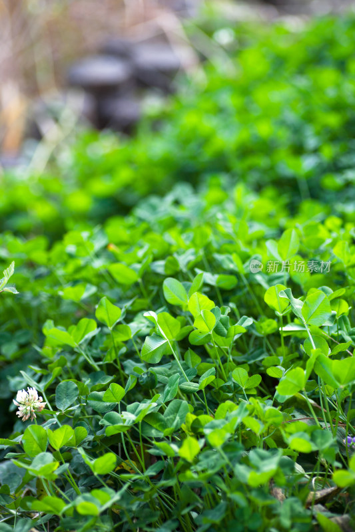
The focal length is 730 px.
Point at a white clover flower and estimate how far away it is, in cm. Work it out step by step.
Location: (28, 403)
Edge pixels: (26, 420), (30, 388)
Size in pixels = sqrt((30 - 26)**2 + (420 - 388)**2) = 32 px
Real size ~ 2.0 cm
Depth = focal length * real size / size in pixels = 730 * 2.0 / 32 = 45.6 cm
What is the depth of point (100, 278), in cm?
60.2
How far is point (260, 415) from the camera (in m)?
0.408
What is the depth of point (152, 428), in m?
0.428
